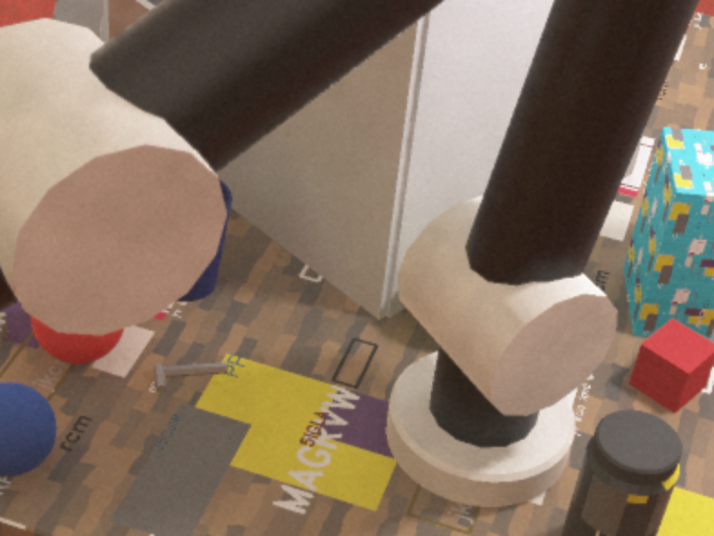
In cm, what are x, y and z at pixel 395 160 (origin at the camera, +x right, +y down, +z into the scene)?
(2.9, -8.0, 105.9)

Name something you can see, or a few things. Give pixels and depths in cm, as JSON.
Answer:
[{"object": "ball", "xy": [8, 429], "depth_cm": 95.4}, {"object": "hex key", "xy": [186, 371], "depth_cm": 108.5}, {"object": "box", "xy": [689, 231], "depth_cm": 109.6}]

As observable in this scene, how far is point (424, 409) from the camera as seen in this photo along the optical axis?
103.5 cm

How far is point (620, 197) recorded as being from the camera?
1.317m

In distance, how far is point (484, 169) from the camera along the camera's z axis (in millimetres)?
1144

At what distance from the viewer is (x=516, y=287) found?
918 millimetres

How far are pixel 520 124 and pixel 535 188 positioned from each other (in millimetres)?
40

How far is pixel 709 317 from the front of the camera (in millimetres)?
1152

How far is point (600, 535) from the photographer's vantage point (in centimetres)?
94.0

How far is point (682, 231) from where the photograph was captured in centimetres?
109.6

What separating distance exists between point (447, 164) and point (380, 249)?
3.38 inches

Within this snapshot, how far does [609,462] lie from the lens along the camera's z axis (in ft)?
2.968

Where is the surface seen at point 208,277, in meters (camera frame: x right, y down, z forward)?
(-0.121, 0.007, 1.144)

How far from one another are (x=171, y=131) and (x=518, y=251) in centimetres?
33.6
